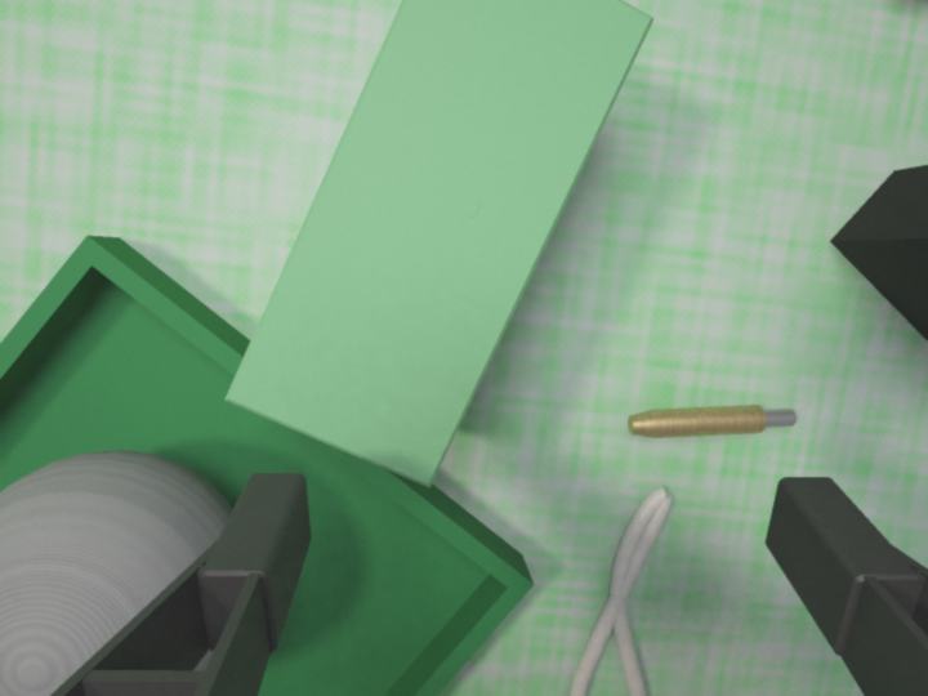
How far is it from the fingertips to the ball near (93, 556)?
92 millimeters
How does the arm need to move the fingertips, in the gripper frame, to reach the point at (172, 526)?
77 millimeters to the left, 21 millimeters down and 24 millimeters forward
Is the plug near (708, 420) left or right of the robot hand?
Right
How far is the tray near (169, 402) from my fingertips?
123 millimeters
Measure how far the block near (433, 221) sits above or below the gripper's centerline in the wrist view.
43 millimeters up
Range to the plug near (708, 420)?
203 millimeters
